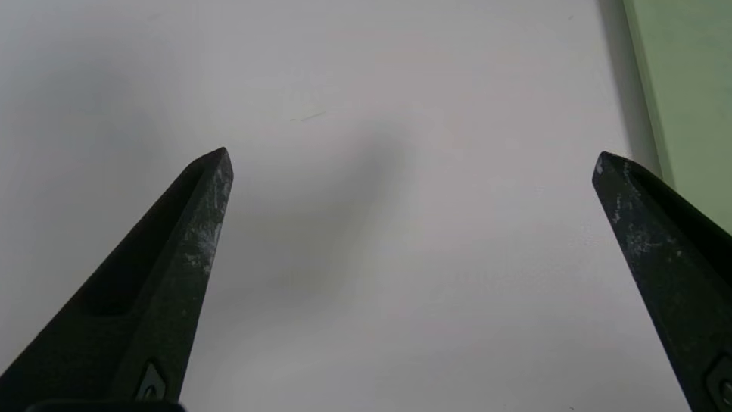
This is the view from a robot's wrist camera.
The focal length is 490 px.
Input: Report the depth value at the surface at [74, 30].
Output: The depth is 229 mm.
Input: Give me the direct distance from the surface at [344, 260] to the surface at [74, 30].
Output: Around 168 mm.
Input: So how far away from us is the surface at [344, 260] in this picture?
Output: Somewhere near 220 mm.
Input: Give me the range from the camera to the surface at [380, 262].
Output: The surface at [380, 262] sits about 220 mm away.
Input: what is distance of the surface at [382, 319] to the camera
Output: Close to 219 mm.
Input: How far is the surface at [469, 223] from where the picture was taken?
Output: It's about 220 mm away.
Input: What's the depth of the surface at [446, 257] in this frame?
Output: Around 219 mm.
